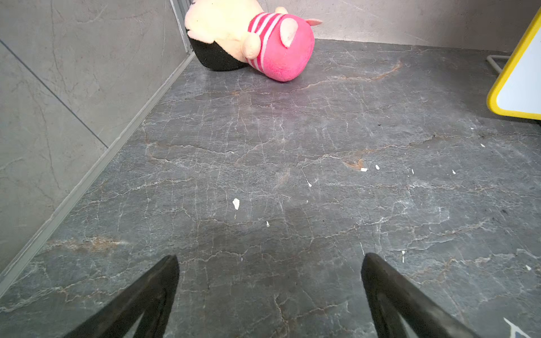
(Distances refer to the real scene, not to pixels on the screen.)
how far away is pixel (x=491, y=102) from pixel (x=134, y=241)
Answer: Looks like 37.4 centimetres.
What distance separates pixel (x=164, y=306) from the camera?
Answer: Estimated at 8.5 centimetres.
Give me the depth of pixel (x=235, y=247).
Answer: Close to 15.1 centimetres.
By how much does the camera's distance to pixel (x=220, y=72) exceed its distance to pixel (x=491, y=102)?
Answer: About 9.3 centimetres.
Next: depth of pixel (x=460, y=179) minus depth of pixel (x=134, y=241).
Answer: Close to 2.4 centimetres.
